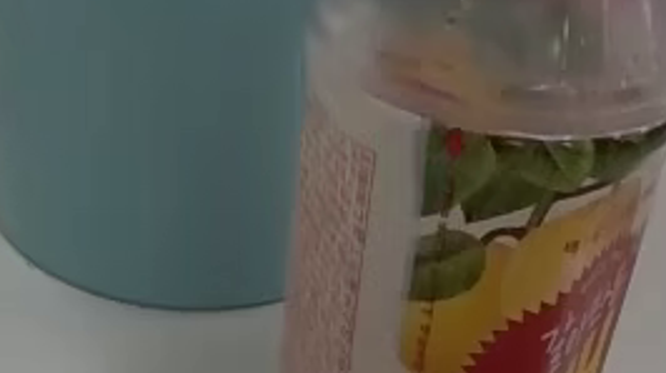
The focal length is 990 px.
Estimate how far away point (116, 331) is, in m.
0.301
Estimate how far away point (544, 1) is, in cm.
14.6
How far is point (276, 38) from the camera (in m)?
0.266
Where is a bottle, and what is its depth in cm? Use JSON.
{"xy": [496, 88], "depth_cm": 14.8}
